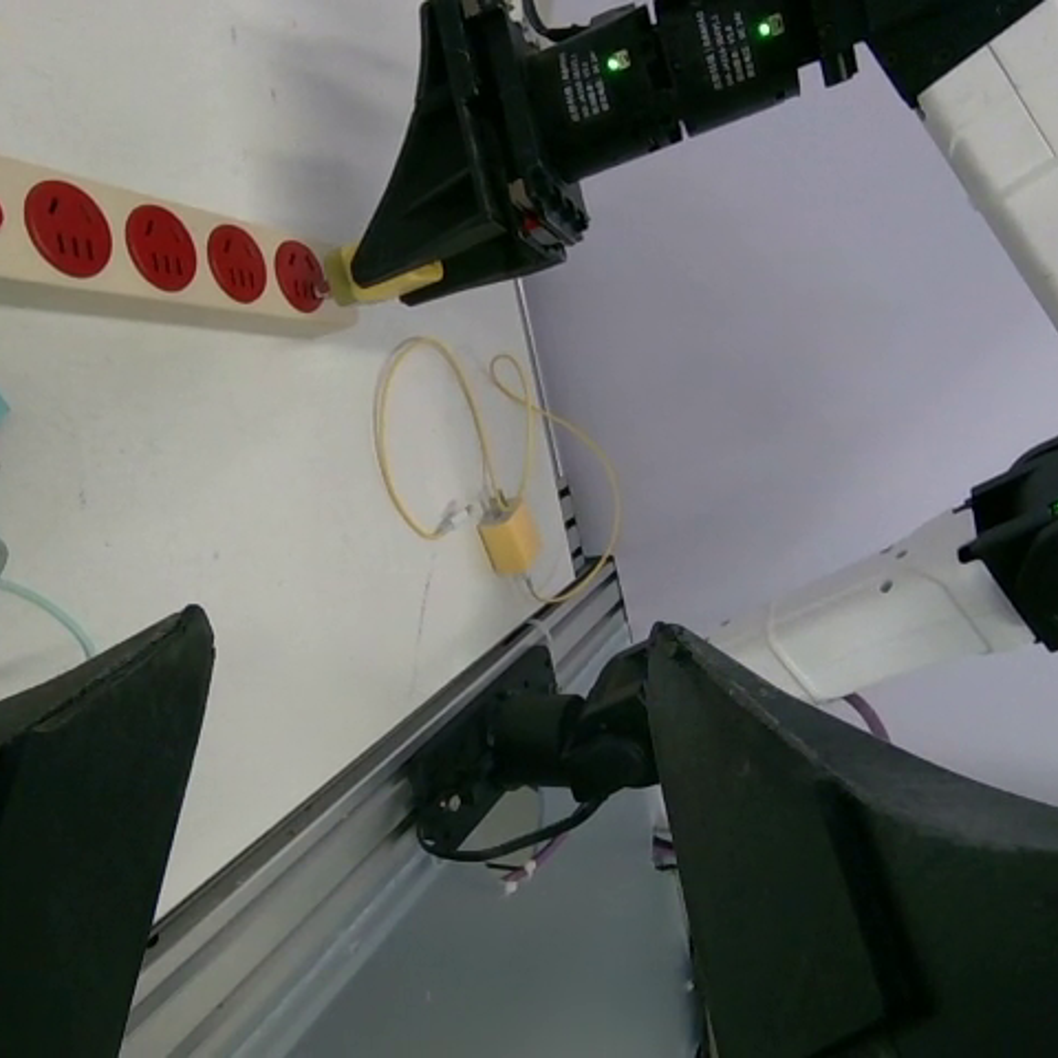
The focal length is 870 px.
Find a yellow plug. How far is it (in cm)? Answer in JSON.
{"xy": [512, 538], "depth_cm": 62.8}
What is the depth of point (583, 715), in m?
0.534
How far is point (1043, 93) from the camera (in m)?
0.299
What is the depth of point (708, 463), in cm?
77.6
